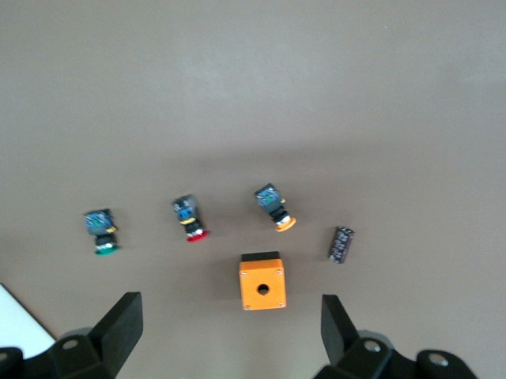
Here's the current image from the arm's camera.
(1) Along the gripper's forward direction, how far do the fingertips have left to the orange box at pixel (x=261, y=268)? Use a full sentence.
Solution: In the gripper's forward direction, the gap from the tips to the orange box measures 34.0 cm.
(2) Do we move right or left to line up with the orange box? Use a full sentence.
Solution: For alignment with the orange box, the direction of travel is right.
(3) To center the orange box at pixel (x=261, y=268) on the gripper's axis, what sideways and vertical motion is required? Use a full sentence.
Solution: To line the gripper up with the orange box at pixel (x=261, y=268) in its own frame, it should move 2.5 cm to the right and 11.2 cm down.
